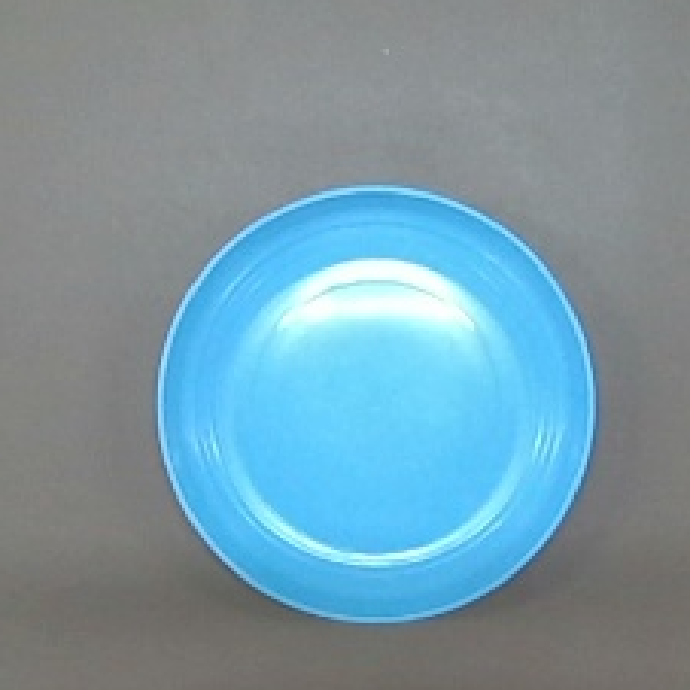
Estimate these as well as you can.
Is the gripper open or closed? The gripper isn't visible in the photo, so I can't tell whether it is open or closed.
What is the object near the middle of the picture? It is a blue plate.
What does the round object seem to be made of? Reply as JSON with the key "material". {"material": "plastic"}
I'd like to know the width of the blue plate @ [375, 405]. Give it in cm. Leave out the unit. 19.7
